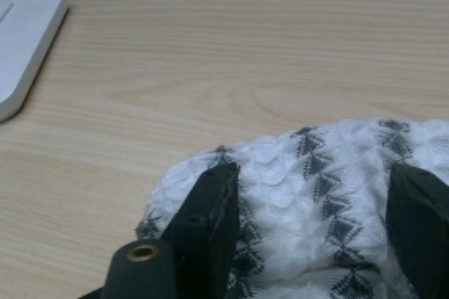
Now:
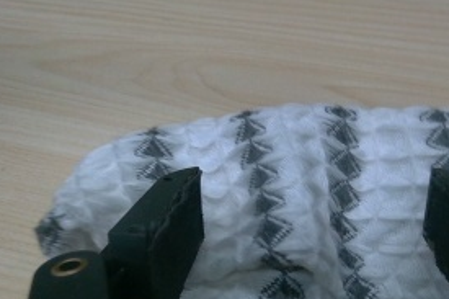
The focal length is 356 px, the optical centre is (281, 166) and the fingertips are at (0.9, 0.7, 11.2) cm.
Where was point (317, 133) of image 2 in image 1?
[373, 144]
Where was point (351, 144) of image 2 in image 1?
[406, 154]
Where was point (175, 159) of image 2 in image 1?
[243, 173]
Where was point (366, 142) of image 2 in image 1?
[420, 153]
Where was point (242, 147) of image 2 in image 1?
[304, 160]
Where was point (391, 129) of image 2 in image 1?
[443, 139]
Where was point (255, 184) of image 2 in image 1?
[319, 192]
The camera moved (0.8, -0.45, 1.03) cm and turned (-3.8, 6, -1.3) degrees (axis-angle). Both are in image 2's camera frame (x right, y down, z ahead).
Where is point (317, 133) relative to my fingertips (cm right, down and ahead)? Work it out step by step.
Match in image 1: (373, 144)
Lens distortion: small
Without the rotation = (373, 144) rotated by (3.8, -6, 1.3) degrees = (335, 123)
Parallax in x = 335 - 317 = 18 px
Pixels from centre = 335 - 281 = 54 px
Depth = (focal length · move right - pixels from centre · move ahead) / parallax = (356 · 0.8 - 54 · 1.03) / 18 = (284.8 - 55.62) / 18 = 229.18 / 18 = 12.7 cm
Right of the camera = (x - centre x) · depth / focal length = (317 - 281) · 12.7 / 356 = 1.3 cm
Down from the camera = (y - centre y) · depth / focal length = (133 - 166) · 12.7 / 356 = -1.2 cm
From the fingertips = (right, down, depth) - fingertips = (1.3, -1.2, 12.7) - (0.9, 0.7, 11.2) = (0.4, -1.9, 1.5) cm
Is that point where the fingertips would close? no
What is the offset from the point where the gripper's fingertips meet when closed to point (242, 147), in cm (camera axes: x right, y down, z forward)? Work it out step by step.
Match in image 1: (304, 160)
Lens distortion: small
Without the rotation = (304, 160) rotated by (3.8, -6, 1.3) degrees = (267, 136)
Parallax in x = 267 - 242 = 25 px
Pixels from centre = 267 - 281 = -14 px
Depth = (focal length · move right - pixels from centre · move ahead) / parallax = (356 · 0.8 - (-14) · 1.03) / 25 = (284.8 - (-14.42)) / 25 = 299.22 / 25 = 12.0 cm
Right of the camera = (x - centre x) · depth / focal length = (242 - 281) · 12.0 / 356 = -1.3 cm
Down from the camera = (y - centre y) · depth / focal length = (147 - 166) · 12.0 / 356 = -0.6 cm
From the fingertips = (right, down, depth) - fingertips = (-1.3, -0.6, 12.0) - (0.9, 0.7, 11.2) = (-2.2, -1.3, 0.8) cm
Is that point where the fingertips would close? maybe
